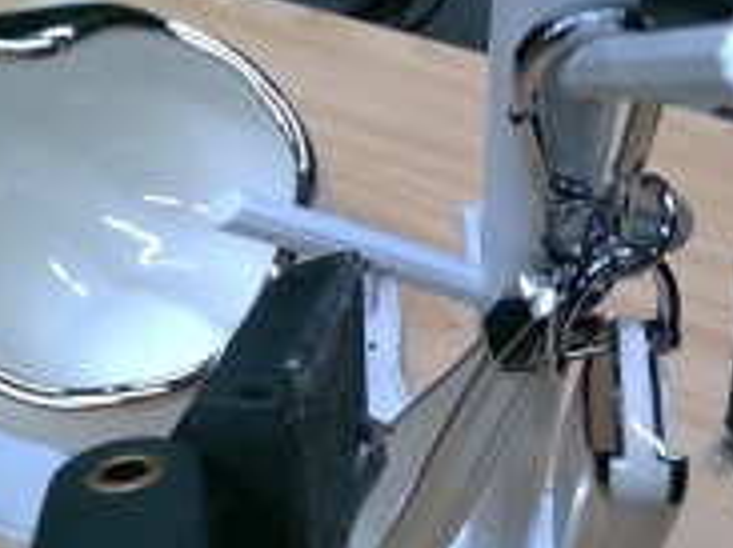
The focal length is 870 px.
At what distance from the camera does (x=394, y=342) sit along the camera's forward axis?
1.031 ft

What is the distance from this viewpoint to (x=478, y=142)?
16.18 inches

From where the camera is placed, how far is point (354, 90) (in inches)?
17.53

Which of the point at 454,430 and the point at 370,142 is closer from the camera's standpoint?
the point at 454,430

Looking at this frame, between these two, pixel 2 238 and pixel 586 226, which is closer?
pixel 586 226

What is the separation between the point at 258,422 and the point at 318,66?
1.334 ft

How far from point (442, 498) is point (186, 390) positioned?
0.352 ft

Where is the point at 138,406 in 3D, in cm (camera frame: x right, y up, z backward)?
(-6.0, -3.5, -24.0)

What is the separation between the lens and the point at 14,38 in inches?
9.79

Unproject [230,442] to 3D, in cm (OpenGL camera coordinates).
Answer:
(-1.1, -1.4, -7.4)

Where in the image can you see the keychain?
(594, 398)

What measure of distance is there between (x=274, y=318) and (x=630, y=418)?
42 millimetres

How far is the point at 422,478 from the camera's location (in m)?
0.147

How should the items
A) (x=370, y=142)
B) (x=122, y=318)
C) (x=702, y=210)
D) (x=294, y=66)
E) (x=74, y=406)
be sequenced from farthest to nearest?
(x=294, y=66) > (x=370, y=142) > (x=702, y=210) > (x=122, y=318) > (x=74, y=406)

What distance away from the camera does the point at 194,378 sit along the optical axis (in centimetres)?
24.1

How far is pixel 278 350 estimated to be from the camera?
0.083 m

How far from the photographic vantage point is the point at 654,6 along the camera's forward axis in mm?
1739

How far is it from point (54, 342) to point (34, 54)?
3.71 inches
